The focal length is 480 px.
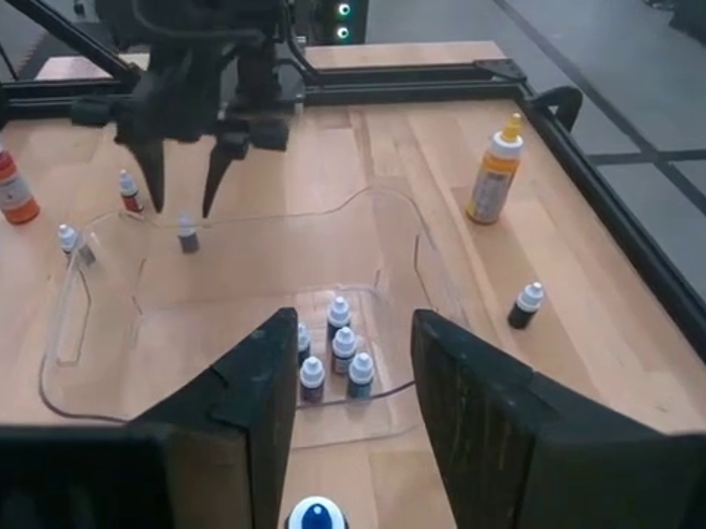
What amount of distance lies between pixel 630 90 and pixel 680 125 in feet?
1.241

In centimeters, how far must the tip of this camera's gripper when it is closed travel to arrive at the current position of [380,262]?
37.0

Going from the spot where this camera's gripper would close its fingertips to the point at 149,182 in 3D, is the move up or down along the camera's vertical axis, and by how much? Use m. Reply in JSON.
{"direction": "up", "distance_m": 0.093}

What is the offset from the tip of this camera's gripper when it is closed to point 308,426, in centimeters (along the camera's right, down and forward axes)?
(-3.4, 10.3, 24.6)

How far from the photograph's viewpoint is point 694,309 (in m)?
0.442

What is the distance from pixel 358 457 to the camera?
34.4 centimetres

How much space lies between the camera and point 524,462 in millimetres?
62

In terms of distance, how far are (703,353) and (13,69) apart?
3.042ft

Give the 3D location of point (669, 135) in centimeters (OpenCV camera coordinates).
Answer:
(152.0, -62.2, 243.6)

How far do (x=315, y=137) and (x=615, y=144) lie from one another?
7.174ft

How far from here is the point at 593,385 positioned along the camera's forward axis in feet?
1.312

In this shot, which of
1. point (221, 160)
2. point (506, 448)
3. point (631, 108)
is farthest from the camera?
point (631, 108)

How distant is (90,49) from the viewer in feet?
1.854

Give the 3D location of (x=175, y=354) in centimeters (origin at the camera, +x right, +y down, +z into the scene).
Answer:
(-14.9, 7.6, 38.8)

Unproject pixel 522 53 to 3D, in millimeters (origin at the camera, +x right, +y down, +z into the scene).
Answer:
(1033, -1297, 3023)

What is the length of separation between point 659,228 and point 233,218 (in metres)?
1.945

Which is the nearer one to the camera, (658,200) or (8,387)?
(8,387)

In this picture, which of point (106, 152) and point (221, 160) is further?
point (106, 152)

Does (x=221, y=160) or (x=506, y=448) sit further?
(x=221, y=160)

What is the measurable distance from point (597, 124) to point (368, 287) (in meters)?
2.456

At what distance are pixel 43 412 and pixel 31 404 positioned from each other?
0.042 ft

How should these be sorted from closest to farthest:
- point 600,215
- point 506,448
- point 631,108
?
point 506,448, point 600,215, point 631,108

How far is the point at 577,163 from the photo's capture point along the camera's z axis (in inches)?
22.99

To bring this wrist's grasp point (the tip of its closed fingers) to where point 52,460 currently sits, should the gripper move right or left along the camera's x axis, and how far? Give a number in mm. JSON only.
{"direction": "left", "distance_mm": 23}

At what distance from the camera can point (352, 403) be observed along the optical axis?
372 millimetres

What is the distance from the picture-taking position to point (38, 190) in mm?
517

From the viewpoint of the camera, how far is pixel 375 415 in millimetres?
367
